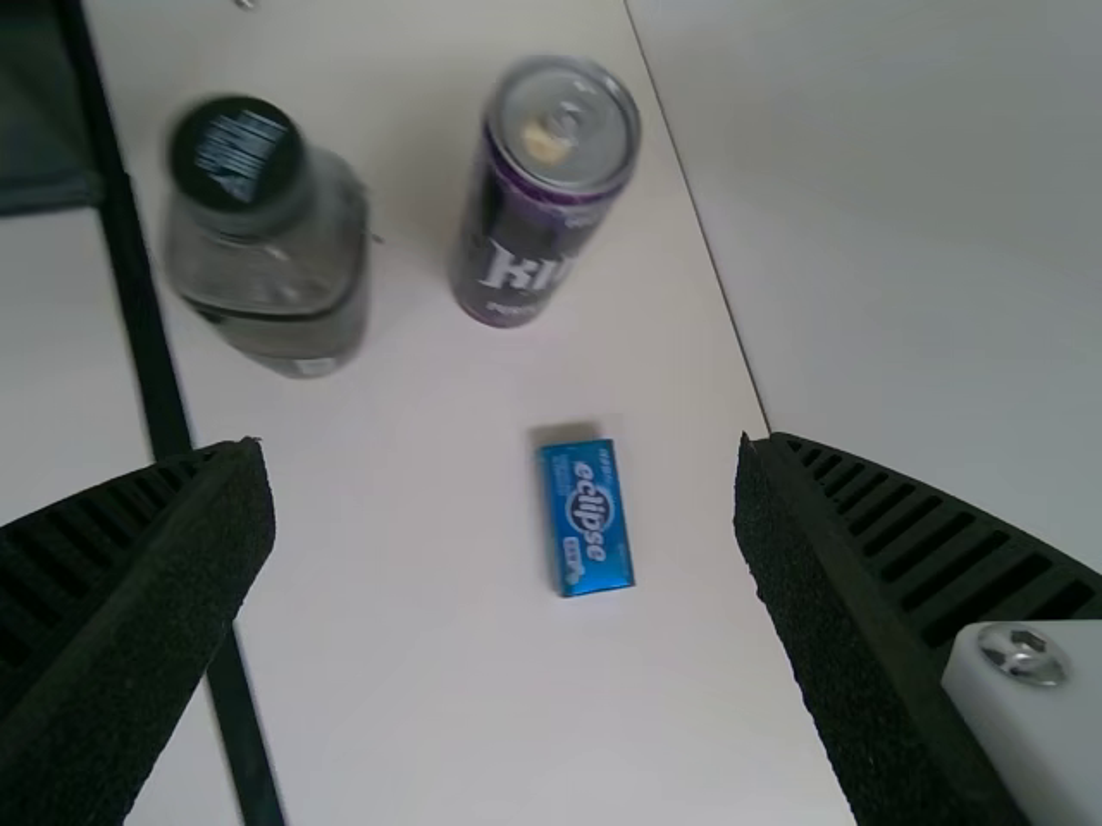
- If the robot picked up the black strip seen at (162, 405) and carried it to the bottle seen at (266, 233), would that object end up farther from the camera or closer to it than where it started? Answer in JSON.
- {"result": "closer"}
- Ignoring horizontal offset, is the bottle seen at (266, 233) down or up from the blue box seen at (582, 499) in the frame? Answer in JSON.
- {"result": "up"}
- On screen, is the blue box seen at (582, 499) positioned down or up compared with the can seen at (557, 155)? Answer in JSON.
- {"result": "down"}
